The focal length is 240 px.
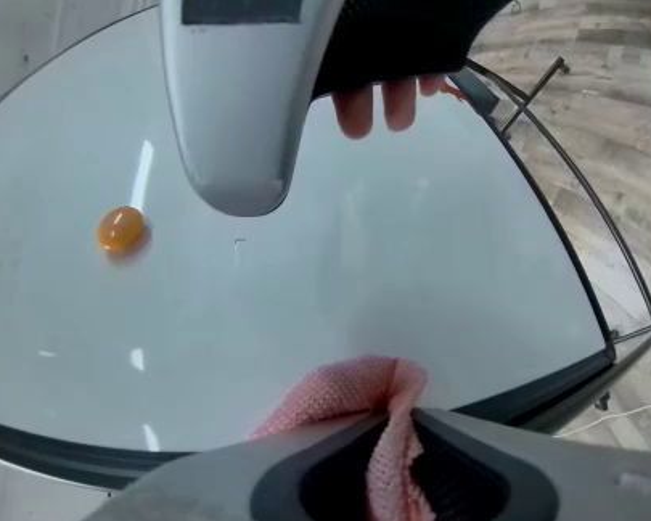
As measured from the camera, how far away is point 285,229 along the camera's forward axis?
156 millimetres

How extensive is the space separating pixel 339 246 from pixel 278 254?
0.039 metres

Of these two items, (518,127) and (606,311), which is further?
(518,127)

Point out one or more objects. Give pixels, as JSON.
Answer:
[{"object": "pink cloth", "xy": [352, 399]}]

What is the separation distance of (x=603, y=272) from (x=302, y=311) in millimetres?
1096

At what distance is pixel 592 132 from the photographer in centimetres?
52.6

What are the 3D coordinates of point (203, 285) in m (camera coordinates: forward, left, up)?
(0.128, 0.065, -0.012)

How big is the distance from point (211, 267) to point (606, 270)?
1.140 meters

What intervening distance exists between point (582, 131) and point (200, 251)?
1.246m

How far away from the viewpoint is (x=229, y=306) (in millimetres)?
125

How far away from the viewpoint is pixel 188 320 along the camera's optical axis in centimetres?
11.7

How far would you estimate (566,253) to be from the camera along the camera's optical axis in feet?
0.704

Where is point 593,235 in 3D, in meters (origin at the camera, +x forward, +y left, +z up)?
(0.569, -0.995, 0.131)

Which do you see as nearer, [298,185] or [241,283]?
[241,283]

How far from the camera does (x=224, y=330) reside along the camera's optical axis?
0.119m

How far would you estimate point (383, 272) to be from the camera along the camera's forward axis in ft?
0.495

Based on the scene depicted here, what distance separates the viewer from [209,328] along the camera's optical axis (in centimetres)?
11.8

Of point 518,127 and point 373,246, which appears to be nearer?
point 373,246
